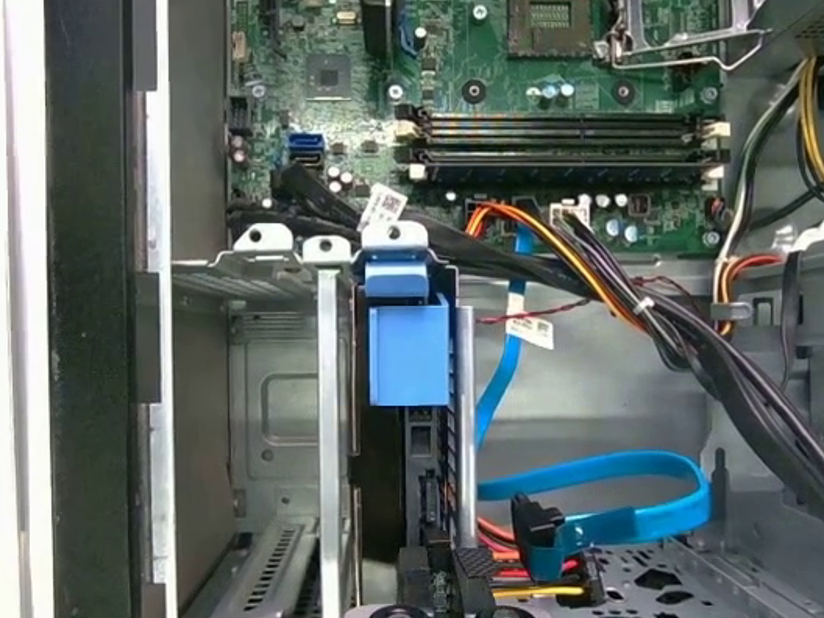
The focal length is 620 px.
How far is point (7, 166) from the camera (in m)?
0.315
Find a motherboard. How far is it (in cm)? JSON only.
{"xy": [456, 81], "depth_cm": 30.3}
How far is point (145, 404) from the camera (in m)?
0.150
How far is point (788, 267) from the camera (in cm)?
24.6
